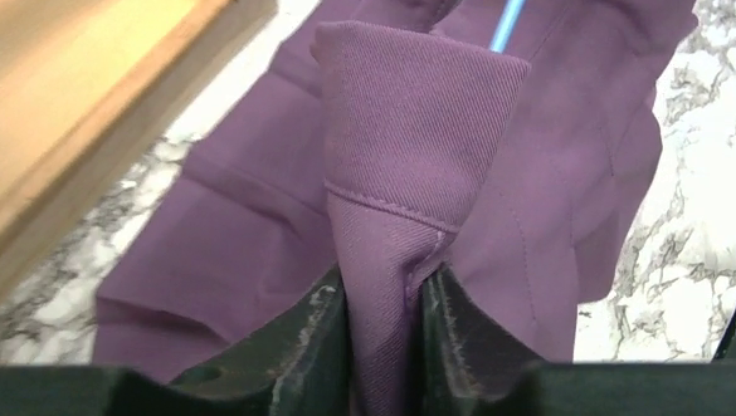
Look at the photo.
(1) What's the distance to the spot at pixel 591,343 from the camera position (meters)?
Solution: 0.365
(2) What's the distance to the spot at pixel 160,347 from the camera position (meters)?
Solution: 0.338
(3) What's the distance to the spot at pixel 357,84 from the camera position (meters)?
Solution: 0.126
(4) What's the distance to the spot at pixel 437,48 from the camera position (meters)?
Solution: 0.122
(5) What's the distance to the spot at pixel 300,50 from the camera position (meters)?
Solution: 0.409
(6) What's the distance to the spot at pixel 591,316 from the camera position (meters)?
Solution: 0.372
(7) Give an estimate of the distance between the spot at pixel 300,50 and the spot at pixel 357,84. Measure in meters.
Solution: 0.299
(8) I'd like the distance from the camera to the spot at pixel 102,352. Measure in meters.
Solution: 0.341
